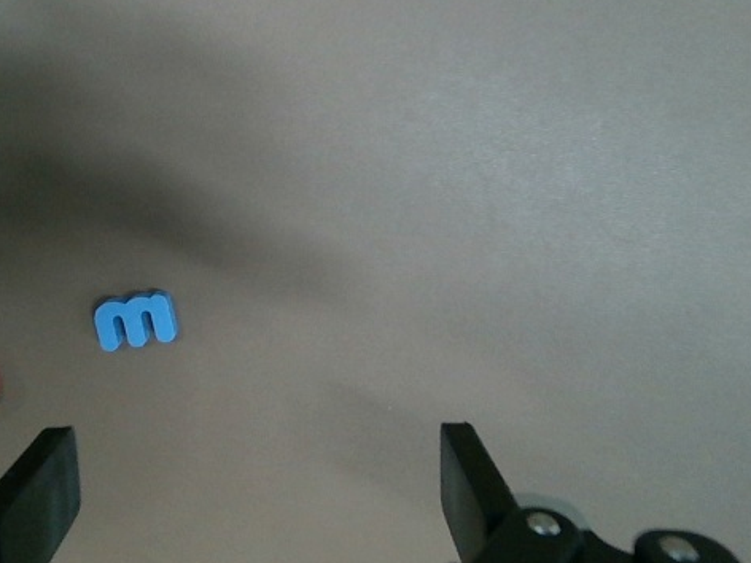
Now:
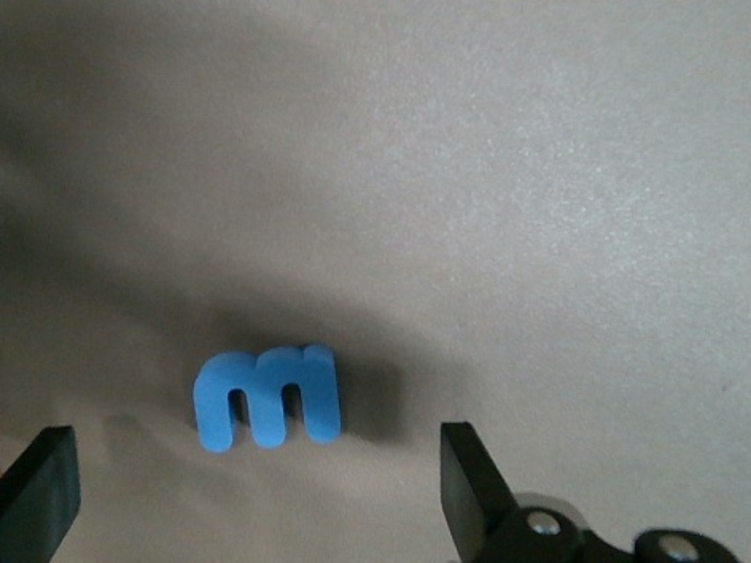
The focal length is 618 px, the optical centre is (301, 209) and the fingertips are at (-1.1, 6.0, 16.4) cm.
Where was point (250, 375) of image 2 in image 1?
[124, 308]
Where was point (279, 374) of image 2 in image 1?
[139, 306]
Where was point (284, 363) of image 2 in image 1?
[141, 300]
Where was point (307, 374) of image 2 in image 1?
[154, 305]
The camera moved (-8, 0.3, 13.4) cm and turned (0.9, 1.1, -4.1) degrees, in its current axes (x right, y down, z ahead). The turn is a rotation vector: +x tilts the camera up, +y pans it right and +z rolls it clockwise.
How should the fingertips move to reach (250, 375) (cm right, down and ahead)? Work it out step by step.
In image 1: (124, 308)
Lens distortion: small
Corrected for the turn = (124, 308) rotated by (-0.9, -1.1, 4.1) degrees = (104, 305)
Disparity in x = 104 - 250 = -146 px
Pixels from centre = 104 - 301 = -197 px
Depth = (focal length * move right - pixels from centre * move ahead) / disparity = (618 * (-8) - (-197) * 13.4) / (-146) = (-4944 - (-2639.8)) / (-146) = -2304.2 / (-146) = 15.8 cm
Right of the camera = (x - centre x) * depth / focal length = (250 - 301) * 15.8 / 618 = -1.3 cm
Down from the camera = (y - centre y) * depth / focal length = (375 - 209) * 15.8 / 618 = 4.2 cm
Offset = (right, down, depth) - fingertips = (-1.3, 4.2, 15.8) - (-1.1, 6.0, 16.4) = (-0.2, -1.8, -0.6) cm
Between the fingers? maybe
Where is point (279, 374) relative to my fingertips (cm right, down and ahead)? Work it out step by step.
In image 1: (139, 306)
Lens distortion: small
Corrected for the turn = (139, 306) rotated by (-0.9, -1.1, 4.1) degrees = (119, 304)
Disparity in x = 119 - 279 = -160 px
Pixels from centre = 119 - 301 = -182 px
Depth = (focal length * move right - pixels from centre * move ahead) / disparity = (618 * (-8) - (-182) * 13.4) / (-160) = (-4944 - (-2438.8)) / (-160) = -2505.2 / (-160) = 15.7 cm
Right of the camera = (x - centre x) * depth / focal length = (279 - 301) * 15.7 / 618 = -0.6 cm
Down from the camera = (y - centre y) * depth / focal length = (374 - 209) * 15.7 / 618 = 4.2 cm
Offset = (right, down, depth) - fingertips = (-0.6, 4.2, 15.7) - (-1.1, 6.0, 16.4) = (0.5, -1.8, -0.7) cm
Between the fingers? no
